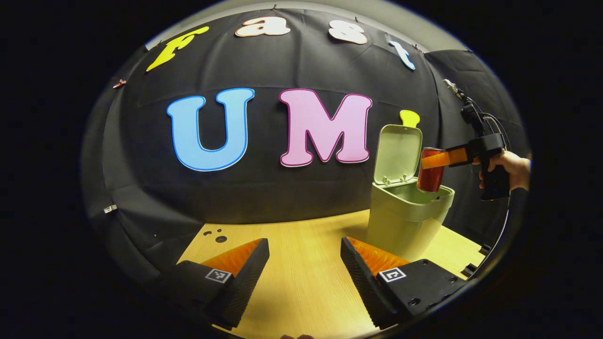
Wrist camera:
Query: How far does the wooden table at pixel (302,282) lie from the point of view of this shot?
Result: Roughly 323 millimeters
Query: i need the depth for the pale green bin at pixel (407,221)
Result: Roughly 253 millimeters
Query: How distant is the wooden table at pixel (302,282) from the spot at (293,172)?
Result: Roughly 422 millimeters
